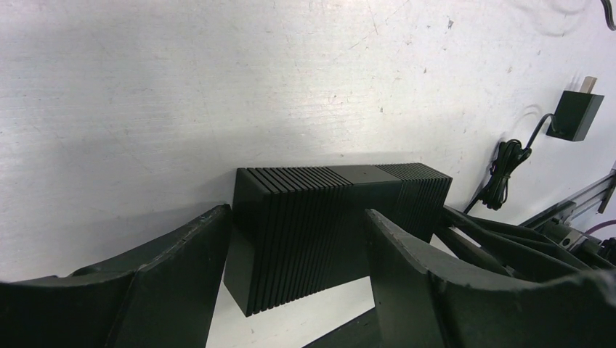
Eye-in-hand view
Question: To make the centring error on the plug worse, should the camera be rotated left or right?
Answer: Left

Question: Does the plug come before or after the image centre in a left-to-right scan?
Answer: After

